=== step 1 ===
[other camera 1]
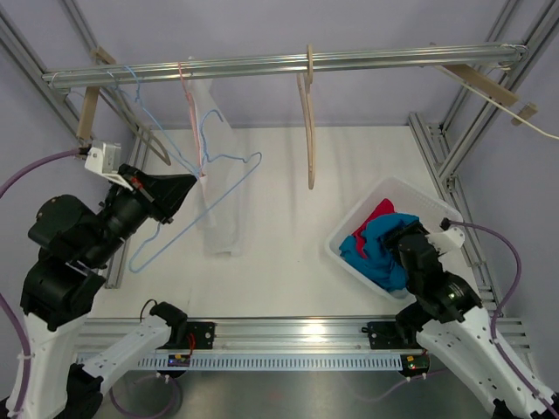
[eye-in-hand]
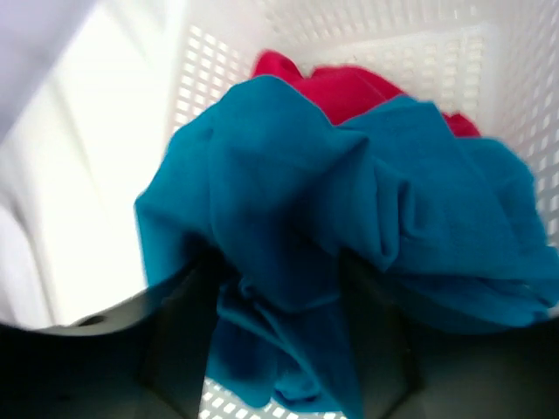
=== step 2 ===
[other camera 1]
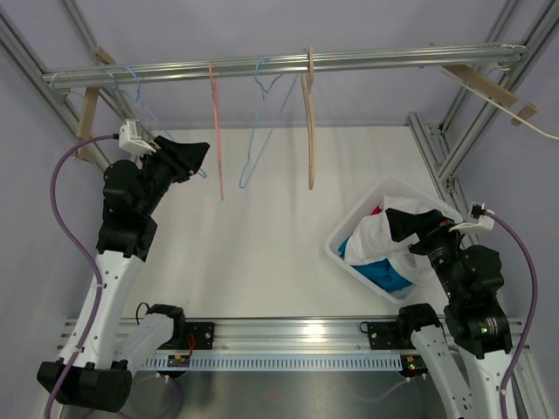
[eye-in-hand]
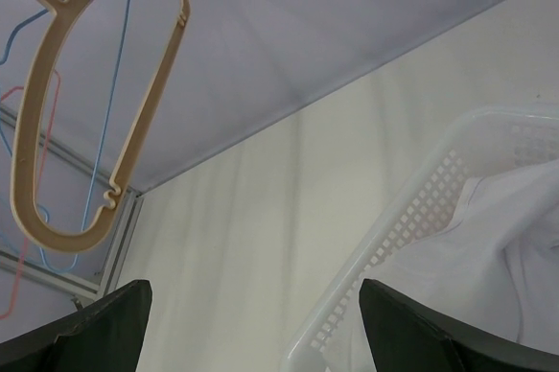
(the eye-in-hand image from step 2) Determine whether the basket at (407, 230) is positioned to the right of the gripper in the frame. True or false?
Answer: True.
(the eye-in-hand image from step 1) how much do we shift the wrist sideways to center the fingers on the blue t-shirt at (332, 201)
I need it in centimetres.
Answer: The side offset from the fingertips to the blue t-shirt at (332, 201) works out to 2.0cm right.
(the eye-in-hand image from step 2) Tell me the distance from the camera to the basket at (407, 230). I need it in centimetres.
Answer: The scene depth at the basket at (407, 230) is 39.2cm.
